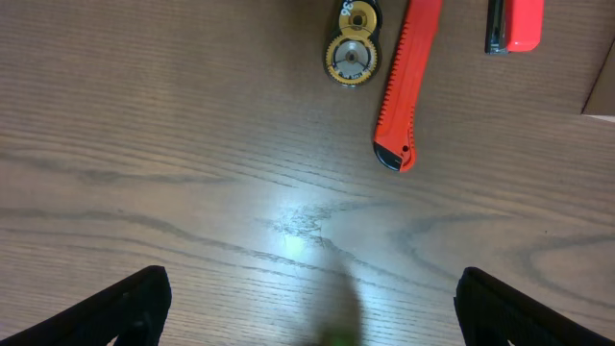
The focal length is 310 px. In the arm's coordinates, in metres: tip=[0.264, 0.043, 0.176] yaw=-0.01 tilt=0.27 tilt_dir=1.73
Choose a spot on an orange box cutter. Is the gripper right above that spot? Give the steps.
Orange box cutter: at (408, 82)
Spot straight below the gripper: (318, 171)
Error right in the picture: about 0.071 m
Error up in the picture: about 0.077 m
Picture right, in the arm's axes = (cos(yaw), sin(yaw)) = (cos(-0.01), sin(-0.01)) = (1.000, -0.010)
Picture up, in the arm's axes = (-sin(yaw), cos(yaw)) = (0.010, 1.000)
Move = error right * picture right + error up * picture up = 0.071 * (1.000, -0.010) + 0.077 * (0.010, 1.000) = (0.072, 0.076) m
Goal = tip + move = (0.264, 0.043) + (0.072, 0.076) = (0.336, 0.119) m
Distance to move = sqrt(0.072^2 + 0.076^2) = 0.105 m
Lined up (within 0.02 m)? 0.105 >= 0.02, so no
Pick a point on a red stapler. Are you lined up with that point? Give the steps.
Red stapler: at (515, 22)
Spot straight below the gripper: (318, 171)
Error right in the picture: about 0.133 m
Error up in the picture: about 0.113 m
Picture right, in the arm's axes = (cos(yaw), sin(yaw)) = (cos(-0.01), sin(-0.01)) = (1.000, -0.010)
Picture up, in the arm's axes = (-sin(yaw), cos(yaw)) = (0.010, 1.000)
Move = error right * picture right + error up * picture up = 0.133 * (1.000, -0.010) + 0.113 * (0.010, 1.000) = (0.134, 0.112) m
Goal = tip + move = (0.264, 0.043) + (0.134, 0.112) = (0.398, 0.155) m
Distance to move = sqrt(0.134^2 + 0.112^2) = 0.175 m
Lined up (within 0.02 m)? 0.175 >= 0.02, so no
